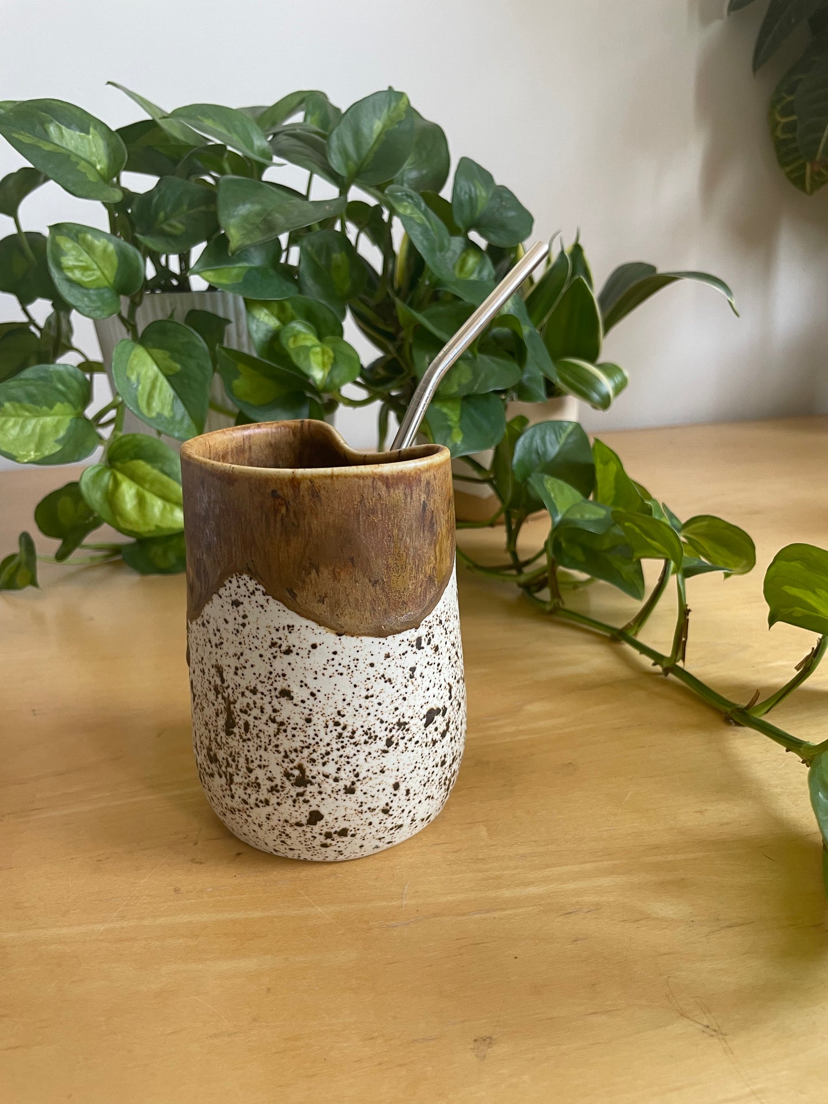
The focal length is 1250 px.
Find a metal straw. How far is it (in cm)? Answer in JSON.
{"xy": [464, 341], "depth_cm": 36.4}
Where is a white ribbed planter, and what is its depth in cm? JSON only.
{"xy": [179, 315], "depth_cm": 52.2}
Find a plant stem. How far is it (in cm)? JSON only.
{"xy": [686, 679], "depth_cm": 42.9}
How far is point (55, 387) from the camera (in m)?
0.439
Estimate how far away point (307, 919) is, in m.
0.322
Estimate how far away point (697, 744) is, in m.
0.399
